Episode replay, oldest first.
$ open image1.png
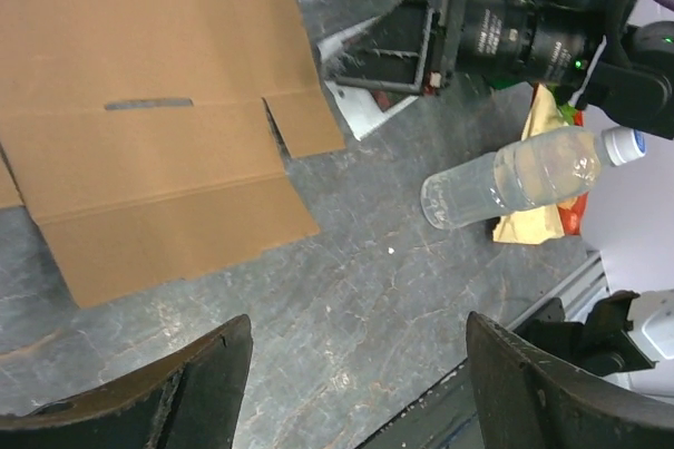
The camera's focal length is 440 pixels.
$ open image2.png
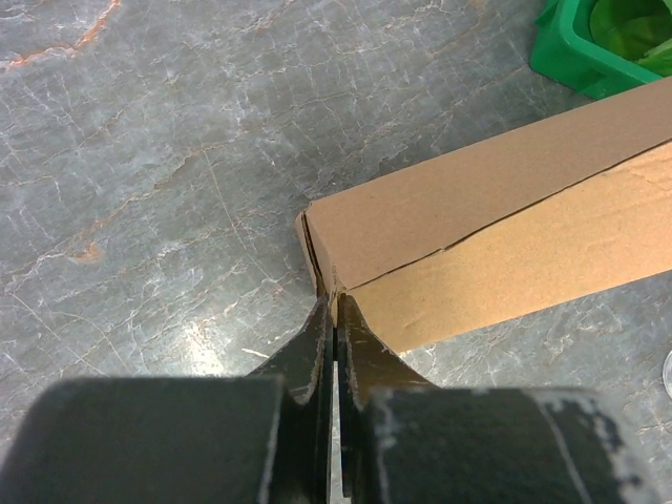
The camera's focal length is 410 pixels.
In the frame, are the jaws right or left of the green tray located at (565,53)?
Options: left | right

left

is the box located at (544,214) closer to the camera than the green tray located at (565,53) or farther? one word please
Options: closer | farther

closer

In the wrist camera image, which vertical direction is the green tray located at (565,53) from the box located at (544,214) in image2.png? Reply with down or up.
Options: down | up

up

